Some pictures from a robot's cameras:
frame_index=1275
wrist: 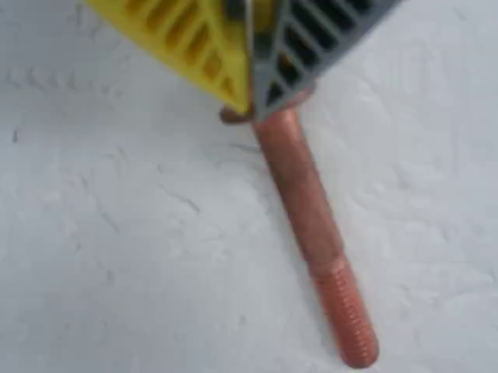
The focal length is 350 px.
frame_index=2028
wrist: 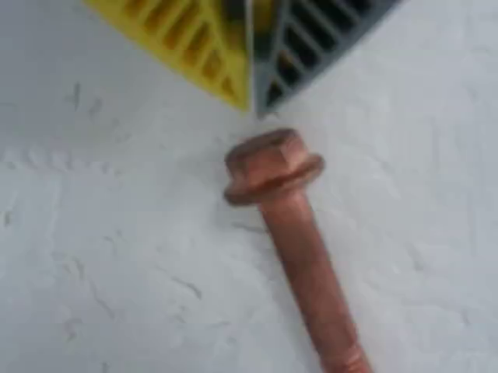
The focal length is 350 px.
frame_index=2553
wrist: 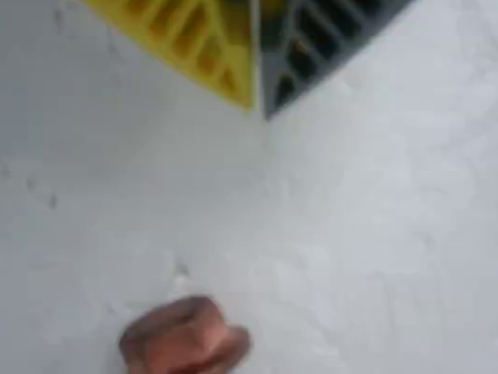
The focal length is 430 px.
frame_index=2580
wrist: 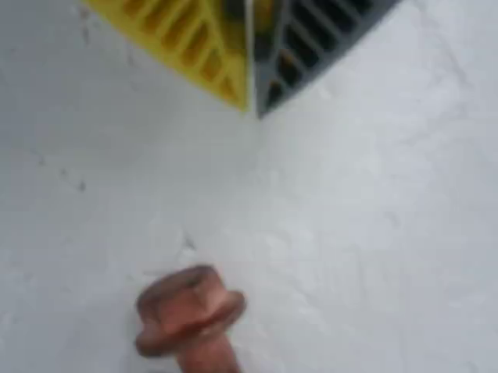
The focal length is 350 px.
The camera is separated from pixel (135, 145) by 6.1 inches.
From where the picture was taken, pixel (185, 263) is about 5.9 inches away.
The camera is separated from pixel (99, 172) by 6.1 inches.
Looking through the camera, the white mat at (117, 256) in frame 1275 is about 5.3 inches away.
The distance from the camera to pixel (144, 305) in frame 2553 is 5.8 inches.
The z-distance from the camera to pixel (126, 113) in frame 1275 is 4.9 inches.
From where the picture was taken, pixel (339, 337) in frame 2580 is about 5.7 inches away.
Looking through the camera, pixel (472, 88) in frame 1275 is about 5.0 inches away.
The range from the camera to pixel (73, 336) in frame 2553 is 5.8 inches.
